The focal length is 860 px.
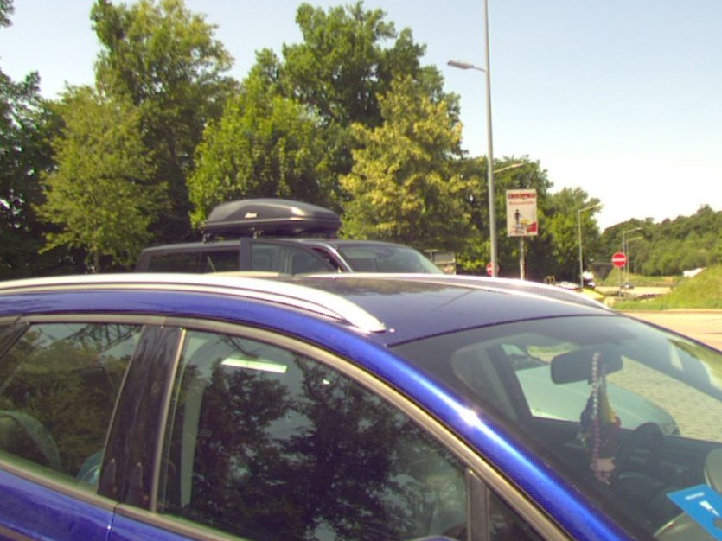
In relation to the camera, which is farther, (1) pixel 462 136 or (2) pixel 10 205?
(2) pixel 10 205

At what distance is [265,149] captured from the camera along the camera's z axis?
35.1 meters

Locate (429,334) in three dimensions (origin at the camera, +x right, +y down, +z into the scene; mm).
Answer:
(198, 179, 2495)

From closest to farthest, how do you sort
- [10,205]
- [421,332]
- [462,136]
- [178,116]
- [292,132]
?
[421,332]
[462,136]
[292,132]
[10,205]
[178,116]

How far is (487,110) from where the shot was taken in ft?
89.1

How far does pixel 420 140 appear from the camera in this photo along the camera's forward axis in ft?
81.6

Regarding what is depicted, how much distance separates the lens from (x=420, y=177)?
23.6 metres

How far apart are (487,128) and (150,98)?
25860 millimetres

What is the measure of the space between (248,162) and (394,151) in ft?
36.9

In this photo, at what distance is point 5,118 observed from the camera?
135ft

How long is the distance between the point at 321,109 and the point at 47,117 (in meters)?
33.2

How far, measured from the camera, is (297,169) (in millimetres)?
34959

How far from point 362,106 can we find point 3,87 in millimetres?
33919

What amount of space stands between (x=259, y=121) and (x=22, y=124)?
1225 cm

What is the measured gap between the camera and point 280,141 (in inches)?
1421

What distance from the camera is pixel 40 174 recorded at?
38582 millimetres

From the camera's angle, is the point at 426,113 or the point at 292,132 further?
the point at 292,132

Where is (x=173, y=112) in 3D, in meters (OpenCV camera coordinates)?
(-10.89, -8.88, 50.08)

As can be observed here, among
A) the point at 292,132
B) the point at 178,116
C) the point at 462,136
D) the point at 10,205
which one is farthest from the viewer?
the point at 178,116

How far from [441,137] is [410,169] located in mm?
1297

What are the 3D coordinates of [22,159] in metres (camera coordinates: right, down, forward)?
(-15.23, -4.86, 38.73)

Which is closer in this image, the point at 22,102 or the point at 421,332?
the point at 421,332

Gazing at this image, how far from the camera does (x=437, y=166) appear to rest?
80.7 ft
